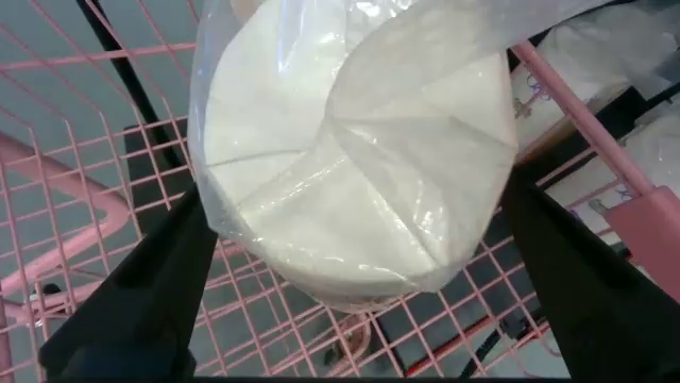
[request] The spot at x=581, y=90 — depth, in millimeters?
[reply] 295 millimetres
[request] Is the spot at x=622, y=76 less than 700 millimetres out from the lens? Write 1 for yes and 0 for no.
[reply] 1
[request] Estimate the real-world distance between the spot at x=553, y=126 and the spot at x=590, y=184. (in millimeters)
[reply] 66 millimetres
[request] Tell me how far into the scene the spot at x=584, y=55 sits, measured from the camera. (in millimeters)
[reply] 291 millimetres
[request] How far off is the spot at x=581, y=90 from the spot at x=624, y=61, in millimeters?
[reply] 55 millimetres
[request] At what distance from the camera does the spot at x=553, y=126 appear, in millimeters?
[reply] 333 millimetres
[request] Distance, the spot at x=622, y=76 to the spot at x=639, y=113, in millimeters?
[reply] 35 millimetres
